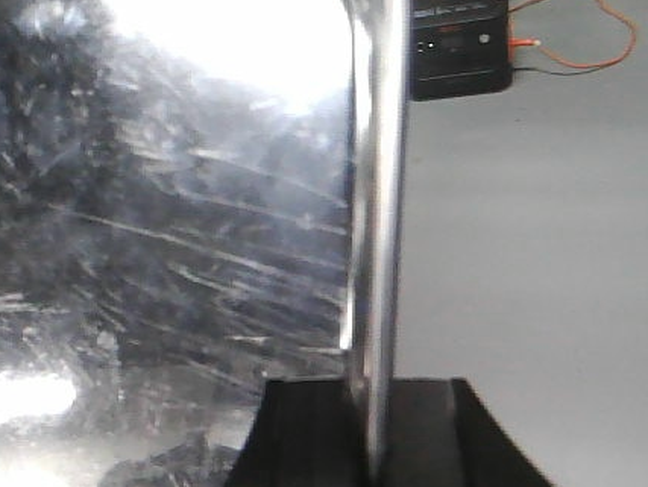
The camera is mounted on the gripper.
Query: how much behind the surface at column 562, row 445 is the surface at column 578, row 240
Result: 292 millimetres.
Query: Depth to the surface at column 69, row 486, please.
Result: 205 millimetres.
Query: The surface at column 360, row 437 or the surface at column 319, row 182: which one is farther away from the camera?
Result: The surface at column 319, row 182.
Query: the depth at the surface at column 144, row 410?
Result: 203 millimetres.
